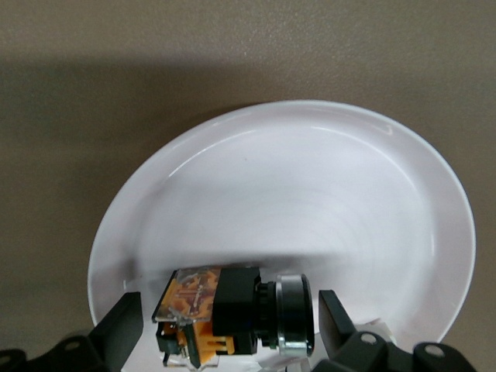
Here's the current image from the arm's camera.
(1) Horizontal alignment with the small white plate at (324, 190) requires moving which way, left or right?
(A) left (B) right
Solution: B
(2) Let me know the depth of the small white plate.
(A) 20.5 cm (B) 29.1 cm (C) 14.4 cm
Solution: C
